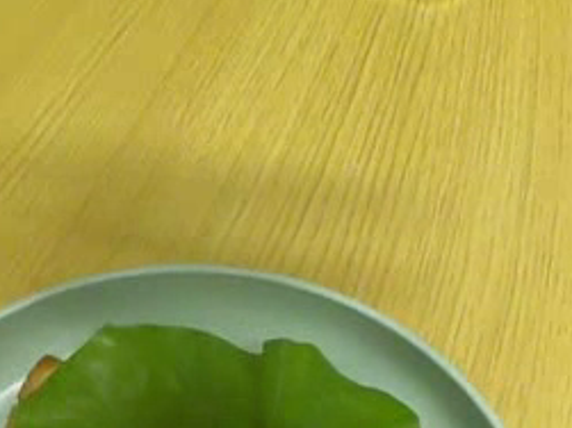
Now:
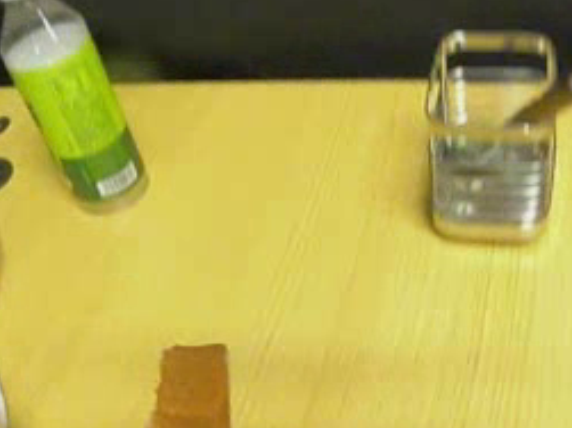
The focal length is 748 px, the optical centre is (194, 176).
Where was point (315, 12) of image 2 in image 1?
out of view
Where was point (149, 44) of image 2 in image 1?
out of view
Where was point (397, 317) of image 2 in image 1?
[264, 42]
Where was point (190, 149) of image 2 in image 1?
out of view
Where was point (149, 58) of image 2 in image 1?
out of view
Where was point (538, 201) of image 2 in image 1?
out of view
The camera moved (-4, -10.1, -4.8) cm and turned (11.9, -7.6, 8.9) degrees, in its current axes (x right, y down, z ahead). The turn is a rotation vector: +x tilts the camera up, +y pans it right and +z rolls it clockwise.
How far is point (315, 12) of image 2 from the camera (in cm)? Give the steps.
Same point in image 1: out of view, so can't triangulate
Estimated depth: about 62.0 cm
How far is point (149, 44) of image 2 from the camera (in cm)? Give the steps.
Same point in image 1: out of view, so can't triangulate
Estimated depth: about 69.8 cm
